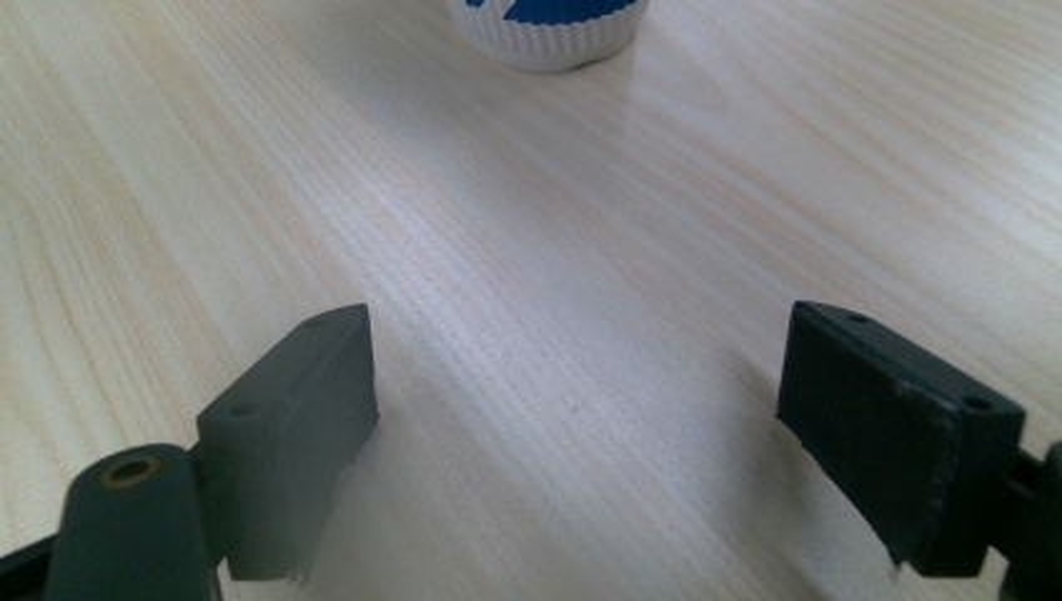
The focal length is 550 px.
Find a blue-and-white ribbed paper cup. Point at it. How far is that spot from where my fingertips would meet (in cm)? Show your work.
Where the fingertips would meet: at (573, 331), depth ≈ 11.2 cm
Blue-and-white ribbed paper cup: at (547, 36), depth ≈ 14.3 cm
Ahead = object depth - fingertip depth = 14.3 - 11.2 = 3.1 cm
Right of the fingertips ≈ -0.4 cm
Down from the fingertips ≈ -7.6 cm
Straight-line distance = √(ahead² + right² + down²) = √(3.1² + (-0.4)² + (-7.6)²) = 8.2 cm
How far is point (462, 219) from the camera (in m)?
0.128
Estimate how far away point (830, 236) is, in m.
0.127
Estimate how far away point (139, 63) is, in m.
0.153
